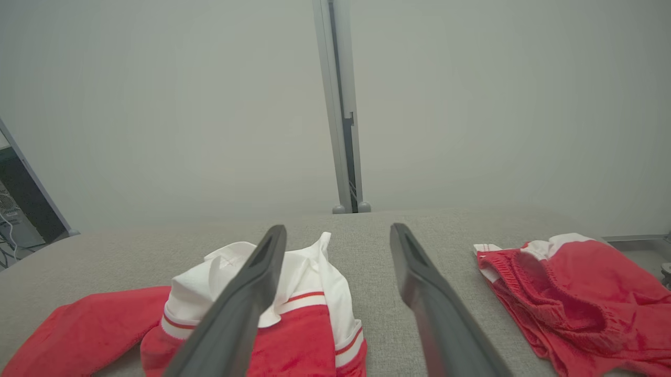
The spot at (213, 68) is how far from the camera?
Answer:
630 millimeters.
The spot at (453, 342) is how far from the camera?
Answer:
61 millimeters.
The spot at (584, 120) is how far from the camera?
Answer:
616 millimeters.
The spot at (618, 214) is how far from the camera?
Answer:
722 millimeters.
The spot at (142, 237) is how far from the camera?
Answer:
500 millimeters.
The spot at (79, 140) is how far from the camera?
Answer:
734 millimeters.
